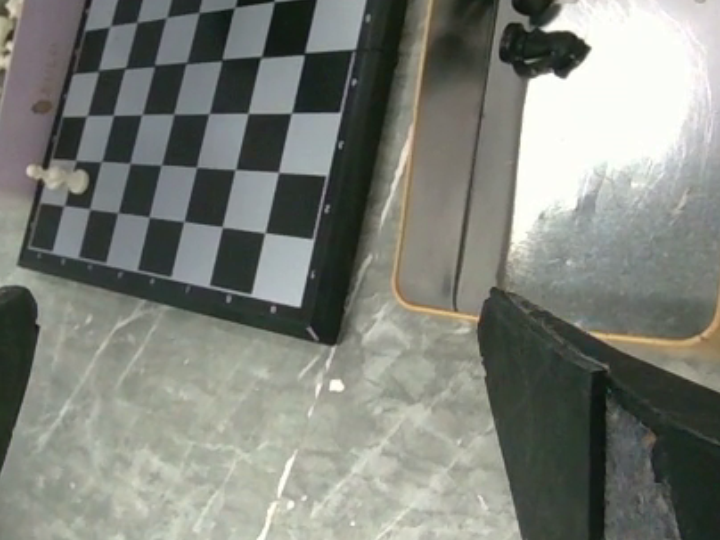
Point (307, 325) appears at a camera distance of 14.3 in.
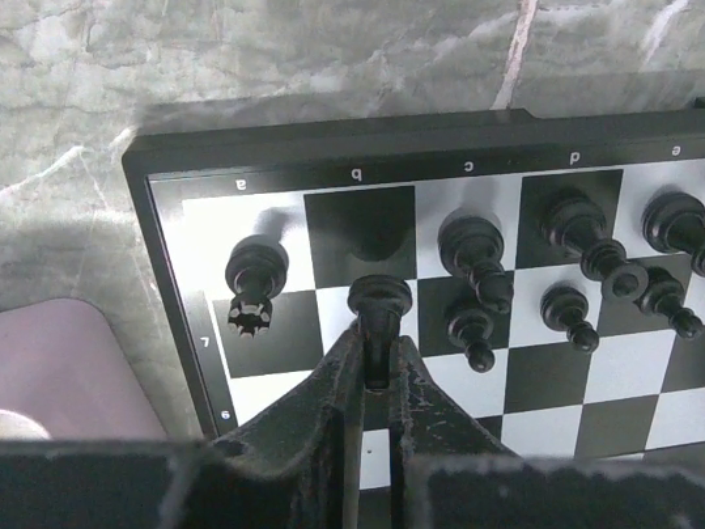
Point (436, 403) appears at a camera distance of 3.6 in.
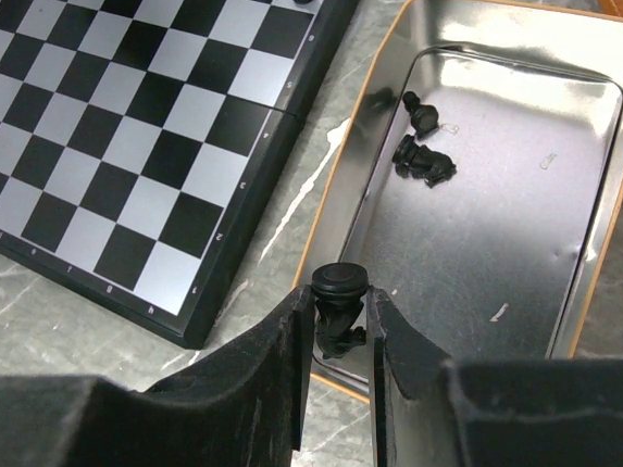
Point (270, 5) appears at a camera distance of 11.7 in.
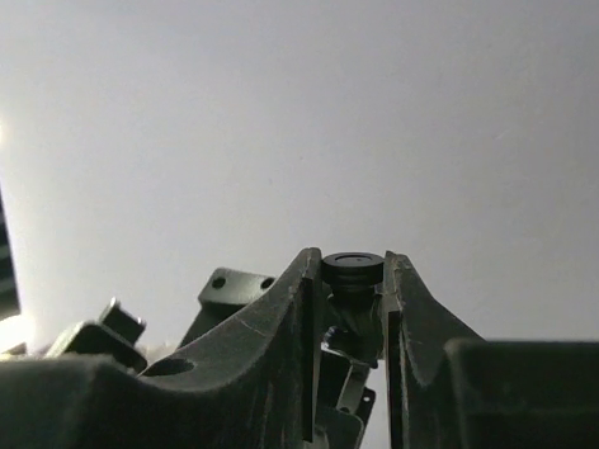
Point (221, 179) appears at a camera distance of 28.1 in.
